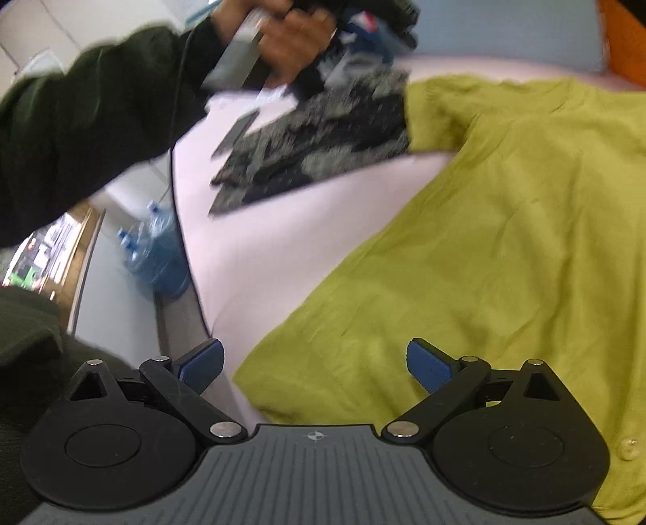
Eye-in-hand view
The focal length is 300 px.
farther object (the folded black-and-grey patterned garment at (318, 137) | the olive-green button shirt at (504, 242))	The folded black-and-grey patterned garment
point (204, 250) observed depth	36.1 cm
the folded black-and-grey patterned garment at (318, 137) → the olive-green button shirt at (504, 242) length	27.3 cm
